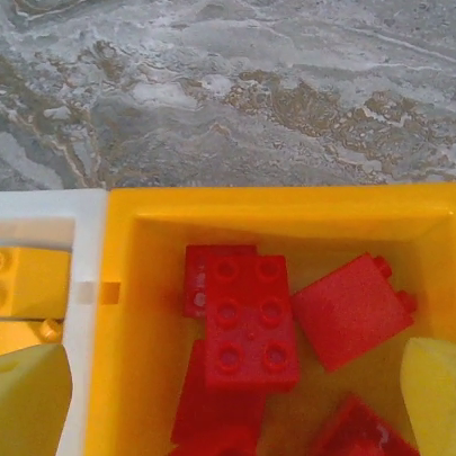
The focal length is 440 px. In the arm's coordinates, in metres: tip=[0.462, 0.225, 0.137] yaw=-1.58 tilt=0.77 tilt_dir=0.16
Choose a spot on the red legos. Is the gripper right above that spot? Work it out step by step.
Red legos: pixel (250, 320)
Going straight down, the gripper lands at: (264, 354)
Offset right in the image ≈ -0.005 m
Offset up in the image ≈ 0.012 m
Image right, in the arm's axes = (cos(yaw), sin(yaw)) = (cos(-1.58), sin(-1.58)) = (-0.009, -1.000)
Image up, in the arm's axes = (-sin(yaw), cos(yaw)) = (1.000, -0.009)
Move = offset right × image right + offset up × image up = -0.005 × (-0.009, -1.000) + 0.012 × (1.000, -0.009) = (0.012, 0.005) m
Goal = tip + move = (0.462, 0.225) + (0.012, 0.005) = (0.474, 0.230) m
Distance to move = √(0.012² + 0.005²) = 0.013 m
Lined up (within 0.02 m)? 0.013 < 0.02, so yes
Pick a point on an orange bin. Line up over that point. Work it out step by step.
Orange bin: pixel (297, 203)
Going straight down, the gripper lands at: (264, 354)
Offset right in the image ≈ 0.015 m
Offset up in the image ≈ 0.045 m
Image right, in the arm's axes = (cos(yaw), sin(yaw)) = (cos(-1.58), sin(-1.58)) = (-0.009, -1.000)
Image up, in the arm's axes = (-sin(yaw), cos(yaw)) = (1.000, -0.009)
Move = offset right × image right + offset up × image up = 0.015 × (-0.009, -1.000) + 0.045 × (1.000, -0.009) = (0.045, -0.015) m
Goal = tip + move = (0.462, 0.225) + (0.045, -0.015) = (0.507, 0.210) m
Distance to move = √(0.045² + (-0.015)²) = 0.047 m
Already lined up (within 0.02 m)? 0.047 ≥ 0.02, so no
